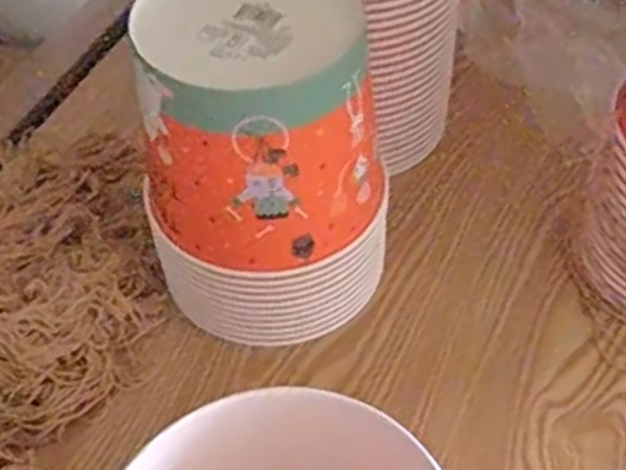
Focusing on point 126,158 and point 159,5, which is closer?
point 159,5

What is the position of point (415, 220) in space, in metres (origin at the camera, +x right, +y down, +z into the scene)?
(0.082, -0.011, 0.639)

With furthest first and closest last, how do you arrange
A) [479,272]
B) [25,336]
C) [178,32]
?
[479,272] > [25,336] > [178,32]

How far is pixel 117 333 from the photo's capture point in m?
0.559

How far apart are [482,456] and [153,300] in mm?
251

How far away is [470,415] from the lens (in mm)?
529

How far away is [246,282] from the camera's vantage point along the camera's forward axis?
1.864 ft

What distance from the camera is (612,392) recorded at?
53.3 centimetres

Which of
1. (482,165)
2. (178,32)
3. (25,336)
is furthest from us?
(482,165)

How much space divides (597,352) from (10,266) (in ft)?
1.332

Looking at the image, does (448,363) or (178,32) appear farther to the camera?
(448,363)

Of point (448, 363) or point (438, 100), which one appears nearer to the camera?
point (448, 363)

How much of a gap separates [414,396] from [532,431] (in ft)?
0.266

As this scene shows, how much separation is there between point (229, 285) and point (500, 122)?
0.923ft

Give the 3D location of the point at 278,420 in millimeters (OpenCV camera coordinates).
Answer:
(-16, 89, 389)

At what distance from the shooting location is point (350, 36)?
1.441 feet

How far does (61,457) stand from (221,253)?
16.2 cm

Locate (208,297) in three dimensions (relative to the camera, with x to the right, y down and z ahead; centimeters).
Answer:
(-7.0, 4.3, 56.2)

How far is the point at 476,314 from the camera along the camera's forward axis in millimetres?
580

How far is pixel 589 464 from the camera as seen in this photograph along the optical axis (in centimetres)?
50.1

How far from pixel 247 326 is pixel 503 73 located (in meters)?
0.323

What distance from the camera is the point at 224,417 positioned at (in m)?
0.386

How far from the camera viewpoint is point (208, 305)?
0.563 m
